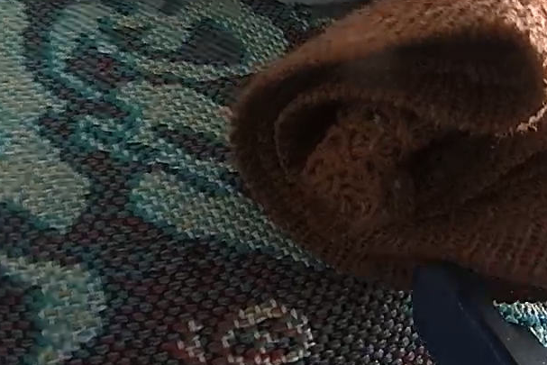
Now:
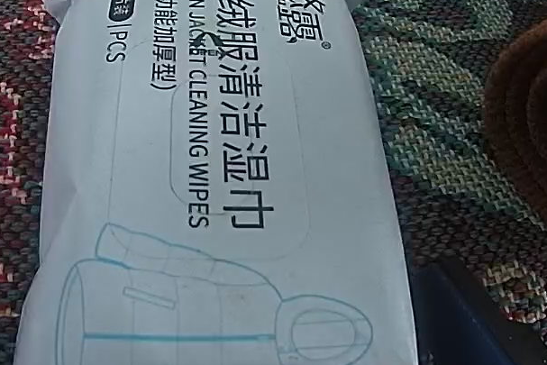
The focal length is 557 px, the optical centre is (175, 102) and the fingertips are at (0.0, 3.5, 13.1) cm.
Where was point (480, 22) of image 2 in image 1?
[248, 56]
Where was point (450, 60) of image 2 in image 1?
[208, 99]
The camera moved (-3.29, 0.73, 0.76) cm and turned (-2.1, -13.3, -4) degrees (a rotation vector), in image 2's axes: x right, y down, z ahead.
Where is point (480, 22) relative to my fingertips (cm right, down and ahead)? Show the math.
Match in image 1: (248, 56)
Lens distortion: too large to triangulate
Depth by eye ≈ 15.6 cm
Right of the camera ≈ 9.6 cm
Down from the camera ≈ -2.5 cm
From the fingertips = (right, down, depth) - fingertips = (9.6, -2.5, 15.6) - (0.0, 3.5, 13.1) = (9.6, -6.0, 2.5) cm
Between the fingers? no
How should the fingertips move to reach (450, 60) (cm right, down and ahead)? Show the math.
Match in image 1: (208, 99)
Lens distortion: too large to triangulate
Depth by eye ≈ 14.7 cm
Right of the camera ≈ 7.9 cm
Down from the camera ≈ -1.2 cm
From the fingertips = (right, down, depth) - fingertips = (7.9, -1.2, 14.7) - (0.0, 3.5, 13.1) = (7.9, -4.7, 1.6) cm
Between the fingers? no
